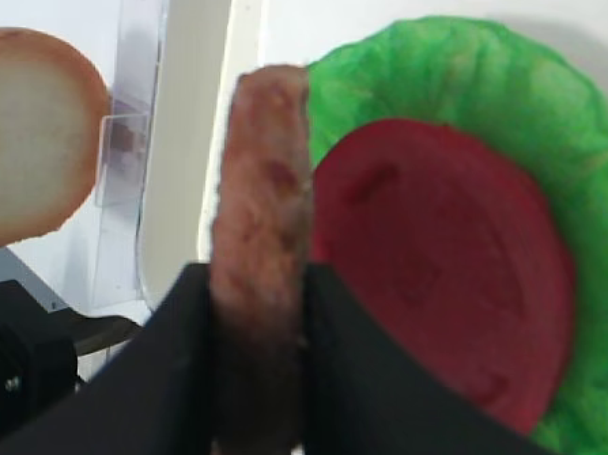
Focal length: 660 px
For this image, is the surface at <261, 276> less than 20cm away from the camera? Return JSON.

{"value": true}

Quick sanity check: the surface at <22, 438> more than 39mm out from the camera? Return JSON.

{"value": true}

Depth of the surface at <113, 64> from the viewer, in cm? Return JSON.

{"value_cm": 30.4}

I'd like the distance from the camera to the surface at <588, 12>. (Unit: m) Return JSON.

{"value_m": 0.166}

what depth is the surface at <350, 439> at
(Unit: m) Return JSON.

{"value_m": 0.072}

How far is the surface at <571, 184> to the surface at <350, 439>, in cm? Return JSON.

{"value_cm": 10.2}

